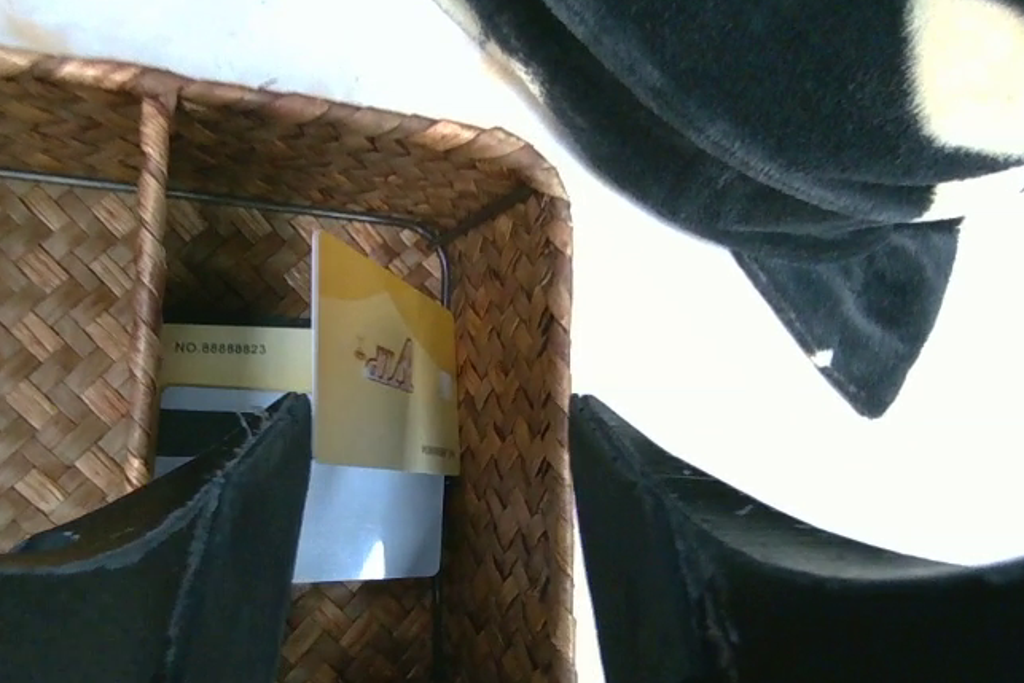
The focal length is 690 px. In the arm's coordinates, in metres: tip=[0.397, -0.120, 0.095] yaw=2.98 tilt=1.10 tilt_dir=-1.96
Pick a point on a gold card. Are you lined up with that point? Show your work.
Gold card: pixel (386, 411)
Where the gripper would land, going straight down: (391, 417)
Error right in the picture: about -0.001 m
Error up in the picture: about 0.002 m
Picture right, in the arm's axes = (cos(yaw), sin(yaw)) = (cos(2.98), sin(2.98)) = (-0.987, 0.161)
Picture up, in the arm's axes = (-sin(yaw), cos(yaw)) = (-0.161, -0.987)
Move = error right * picture right + error up * picture up = -0.001 * (-0.987, 0.161) + 0.002 * (-0.161, -0.987) = (0.001, -0.002) m
Goal = tip + move = (0.397, -0.120) + (0.001, -0.002) = (0.398, -0.122) m
Distance to move = sqrt(0.001^2 + (-0.002)^2) = 0.002 m
Lined up (within 0.02 m)? 0.002 < 0.02, so yes
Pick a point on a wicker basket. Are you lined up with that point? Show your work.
Wicker basket: pixel (2, 175)
Where the gripper would land, going straight down: (391, 417)
Error right in the picture: about -0.099 m
Error up in the picture: about 0.066 m
Picture right, in the arm's axes = (cos(yaw), sin(yaw)) = (cos(2.98), sin(2.98)) = (-0.987, 0.161)
Picture up, in the arm's axes = (-sin(yaw), cos(yaw)) = (-0.161, -0.987)
Move = error right * picture right + error up * picture up = -0.099 * (-0.987, 0.161) + 0.066 * (-0.161, -0.987) = (0.087, -0.081) m
Goal = tip + move = (0.397, -0.120) + (0.087, -0.081) = (0.484, -0.201) m
Distance to move = sqrt(0.087^2 + (-0.081)^2) = 0.119 m
Lined up (within 0.02 m)? 0.119 >= 0.02, so no
